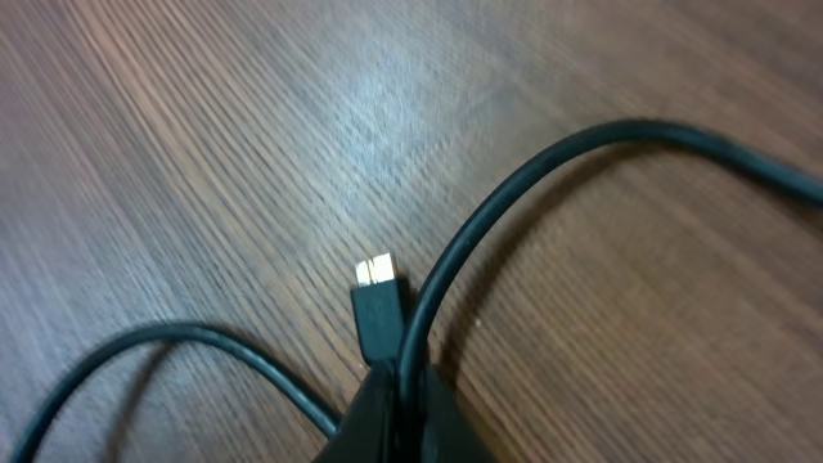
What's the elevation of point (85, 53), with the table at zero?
Its height is 0.000 metres.

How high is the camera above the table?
The camera is at 0.112 metres.

